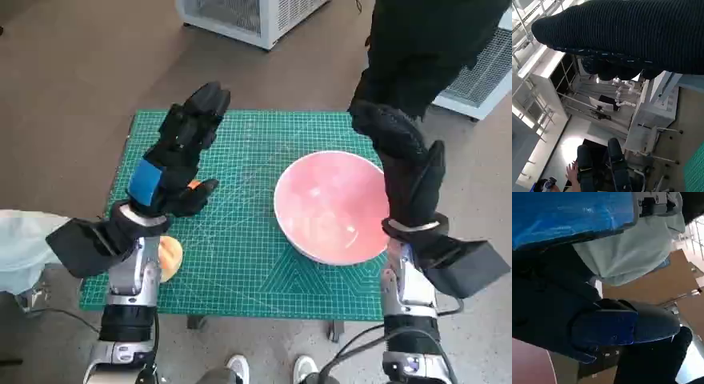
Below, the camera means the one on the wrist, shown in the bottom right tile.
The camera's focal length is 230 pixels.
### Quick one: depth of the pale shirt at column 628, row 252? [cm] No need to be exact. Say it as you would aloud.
Seventy-eight centimetres.

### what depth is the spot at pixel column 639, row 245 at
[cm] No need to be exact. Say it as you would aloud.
Seventy-seven centimetres.

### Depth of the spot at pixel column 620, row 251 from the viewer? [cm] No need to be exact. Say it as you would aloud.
Seventy-eight centimetres.

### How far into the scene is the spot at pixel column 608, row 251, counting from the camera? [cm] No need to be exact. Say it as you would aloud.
Seventy-nine centimetres.

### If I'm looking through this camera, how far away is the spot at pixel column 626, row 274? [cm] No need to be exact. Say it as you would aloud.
Eighty-six centimetres.

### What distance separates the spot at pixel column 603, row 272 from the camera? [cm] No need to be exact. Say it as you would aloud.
Eighty-four centimetres.

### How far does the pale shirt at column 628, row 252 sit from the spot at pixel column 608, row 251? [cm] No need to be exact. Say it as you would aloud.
Seven centimetres.

